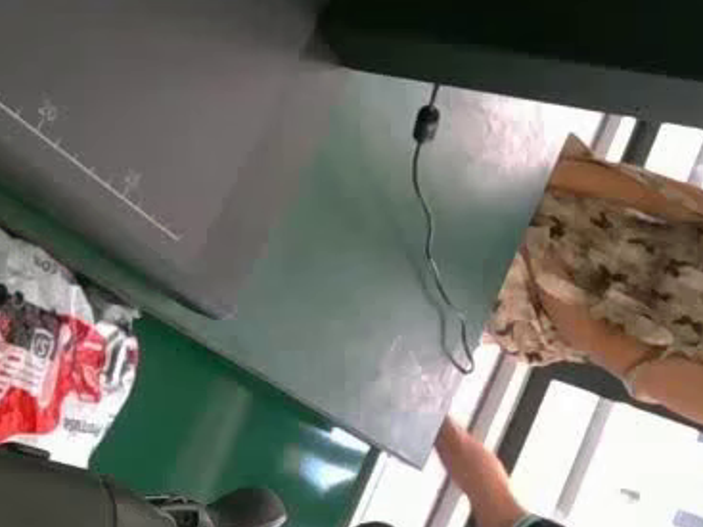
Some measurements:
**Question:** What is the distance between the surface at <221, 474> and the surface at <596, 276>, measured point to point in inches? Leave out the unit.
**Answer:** 29.7

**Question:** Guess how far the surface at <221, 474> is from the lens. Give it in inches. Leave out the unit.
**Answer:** 20.7

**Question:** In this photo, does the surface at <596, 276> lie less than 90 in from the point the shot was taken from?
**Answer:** yes

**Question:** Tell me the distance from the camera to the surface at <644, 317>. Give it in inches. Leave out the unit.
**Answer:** 43.1

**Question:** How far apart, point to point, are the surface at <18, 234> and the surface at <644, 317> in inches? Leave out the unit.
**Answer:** 36.6

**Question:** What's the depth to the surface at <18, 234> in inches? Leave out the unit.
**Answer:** 13.0

